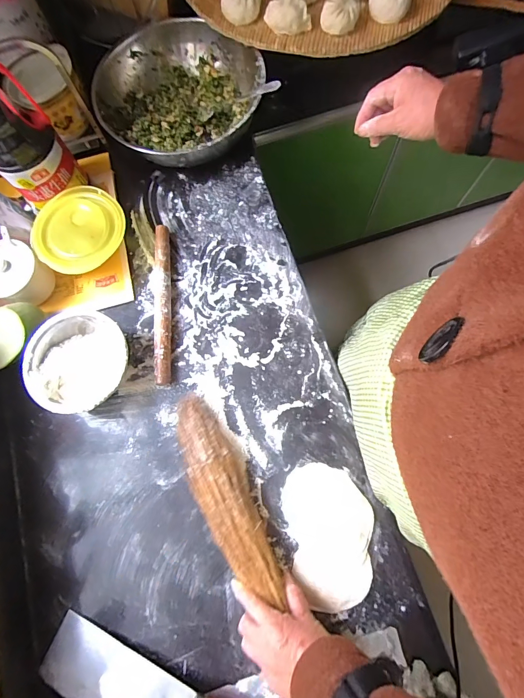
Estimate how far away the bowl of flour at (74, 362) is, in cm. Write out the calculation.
Edge pixels: (22, 361), (128, 361)
True size: about 16.5 cm
Apparent size = 128 - 22 = 106 px
Focal length: about 350 px
Distance from the camera = focal length * true size / apparent size = 350 * 16.5 / 106 = 54.5 cm
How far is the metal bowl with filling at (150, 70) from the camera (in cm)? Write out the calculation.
Edge pixels: (91, 83), (264, 83)
True size: about 32.5 cm
Apparent size = 264 - 91 = 173 px
Distance from the camera = focal length * true size / apparent size = 350 * 32.5 / 173 = 65.8 cm
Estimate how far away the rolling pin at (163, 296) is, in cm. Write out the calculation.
Edge pixels: (161, 225), (163, 385)
True size: about 26.9 cm
Apparent size = sqrt((163 - 161)^2 + (385 - 225)^2) = 160 px
Distance from the camera = focal length * true size / apparent size = 350 * 26.9 / 160 = 58.8 cm
